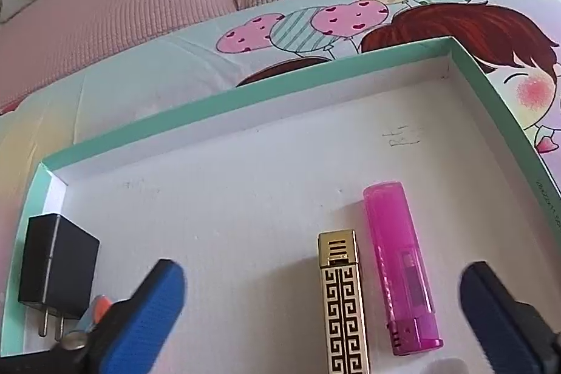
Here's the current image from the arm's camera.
- Teleop here, how wide is the pink lighter @ <401, 265> so I can set the jaws? Tell me briefly.
- Probably around 1.9 centimetres.
- Which sits further from the lens, the black charger or the gold patterned lighter @ <346, 338>? Answer in a sentence.
- The black charger is more distant.
